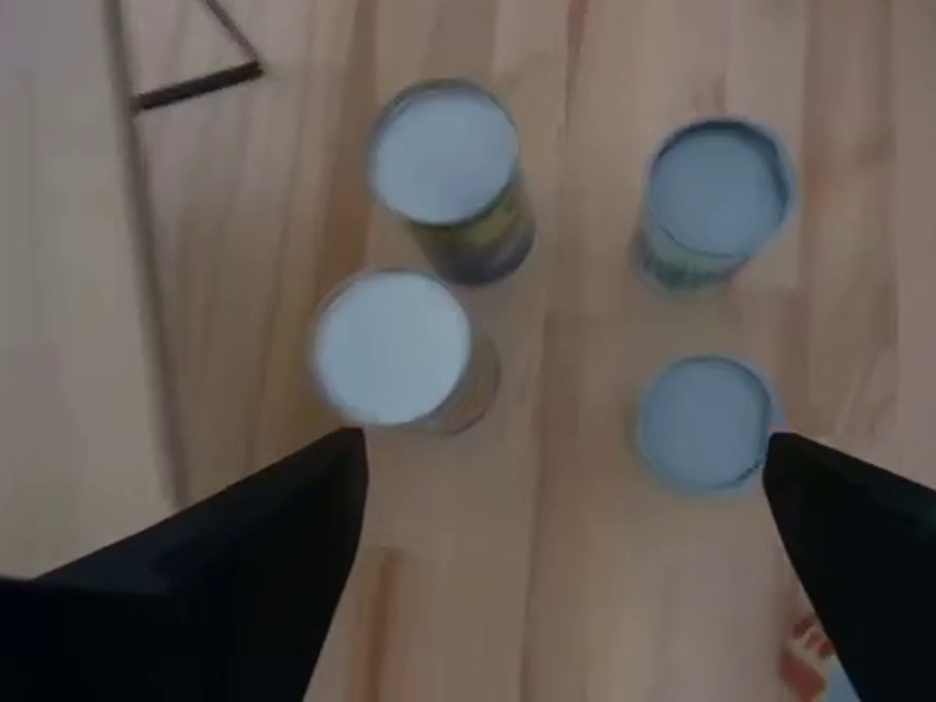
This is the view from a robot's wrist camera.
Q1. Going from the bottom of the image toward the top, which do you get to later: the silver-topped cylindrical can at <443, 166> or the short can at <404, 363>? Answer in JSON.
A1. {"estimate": "the silver-topped cylindrical can"}

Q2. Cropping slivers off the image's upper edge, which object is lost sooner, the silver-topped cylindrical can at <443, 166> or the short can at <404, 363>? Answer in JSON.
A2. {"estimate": "the silver-topped cylindrical can"}

